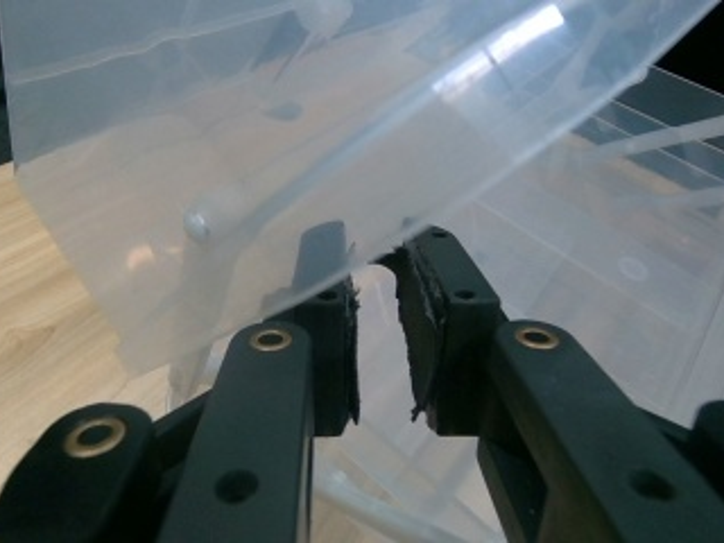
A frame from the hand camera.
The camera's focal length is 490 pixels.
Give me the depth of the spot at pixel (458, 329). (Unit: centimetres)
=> ~8.3 centimetres
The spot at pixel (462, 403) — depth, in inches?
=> ~3.5 inches
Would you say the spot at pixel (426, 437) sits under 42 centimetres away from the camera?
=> yes
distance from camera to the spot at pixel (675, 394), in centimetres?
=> ~35.0 centimetres
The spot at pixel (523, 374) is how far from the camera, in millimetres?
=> ~70 millimetres
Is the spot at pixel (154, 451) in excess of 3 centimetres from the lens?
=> yes
